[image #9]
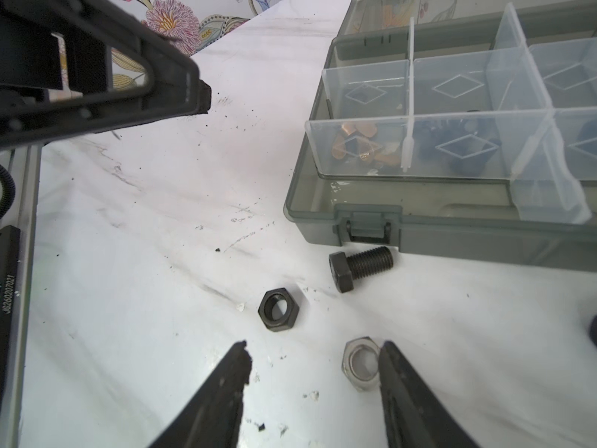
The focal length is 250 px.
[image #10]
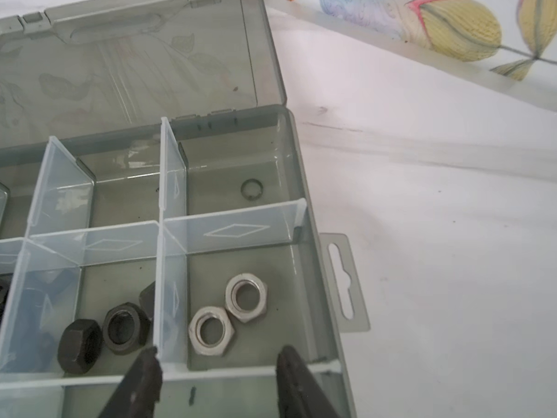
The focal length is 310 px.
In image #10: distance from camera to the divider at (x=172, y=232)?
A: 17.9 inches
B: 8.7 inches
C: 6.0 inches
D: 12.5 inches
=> C
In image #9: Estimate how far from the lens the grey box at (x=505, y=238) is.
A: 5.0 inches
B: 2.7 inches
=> A
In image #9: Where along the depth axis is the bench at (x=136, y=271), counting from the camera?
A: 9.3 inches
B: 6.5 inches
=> A
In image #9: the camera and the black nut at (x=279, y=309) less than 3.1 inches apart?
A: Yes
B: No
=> B
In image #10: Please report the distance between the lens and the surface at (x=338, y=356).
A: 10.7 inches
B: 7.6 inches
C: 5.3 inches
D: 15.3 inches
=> C
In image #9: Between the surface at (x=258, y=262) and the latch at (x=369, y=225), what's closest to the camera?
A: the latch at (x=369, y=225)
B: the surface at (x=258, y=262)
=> A
